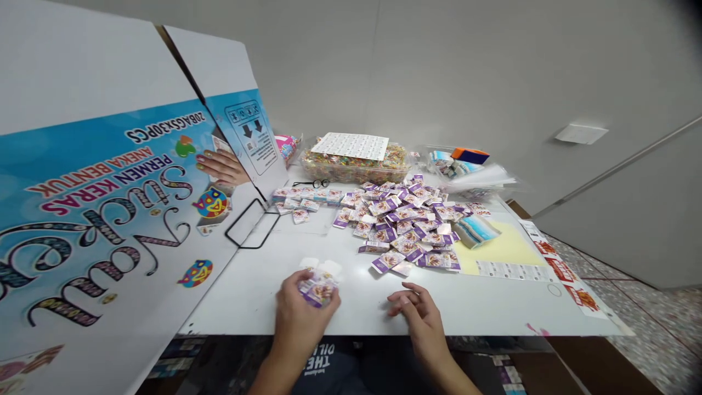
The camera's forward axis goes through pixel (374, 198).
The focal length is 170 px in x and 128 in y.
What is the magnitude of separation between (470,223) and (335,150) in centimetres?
56.4

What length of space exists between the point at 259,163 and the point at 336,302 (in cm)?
47.7

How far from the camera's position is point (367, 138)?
28.52 inches

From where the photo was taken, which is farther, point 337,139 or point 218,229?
point 337,139

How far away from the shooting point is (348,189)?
66.4cm

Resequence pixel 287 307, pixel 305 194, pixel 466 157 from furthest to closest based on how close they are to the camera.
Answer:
pixel 466 157 > pixel 305 194 > pixel 287 307

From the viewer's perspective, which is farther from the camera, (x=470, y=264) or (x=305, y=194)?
(x=305, y=194)

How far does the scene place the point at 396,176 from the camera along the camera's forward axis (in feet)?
2.22

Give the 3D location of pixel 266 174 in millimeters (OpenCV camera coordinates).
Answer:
(-322, -93, 515)

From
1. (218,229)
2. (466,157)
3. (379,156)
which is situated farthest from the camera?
(466,157)

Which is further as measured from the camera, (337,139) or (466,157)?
(466,157)

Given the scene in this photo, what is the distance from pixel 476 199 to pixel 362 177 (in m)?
0.48

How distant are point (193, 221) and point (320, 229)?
26.6 cm

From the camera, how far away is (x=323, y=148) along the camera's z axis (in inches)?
25.33

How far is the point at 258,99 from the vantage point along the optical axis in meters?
0.43

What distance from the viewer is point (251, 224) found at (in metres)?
0.47

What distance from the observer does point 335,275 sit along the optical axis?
34.4 cm

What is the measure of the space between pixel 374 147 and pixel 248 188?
0.47 meters

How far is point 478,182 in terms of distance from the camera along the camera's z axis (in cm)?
62.7

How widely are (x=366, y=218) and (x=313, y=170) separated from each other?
32.2cm

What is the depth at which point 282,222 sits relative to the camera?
51.3cm

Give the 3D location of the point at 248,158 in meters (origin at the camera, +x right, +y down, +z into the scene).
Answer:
(-0.309, -0.127, 0.423)

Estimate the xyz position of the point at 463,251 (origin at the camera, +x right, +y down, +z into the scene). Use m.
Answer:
(0.256, 0.205, 0.500)
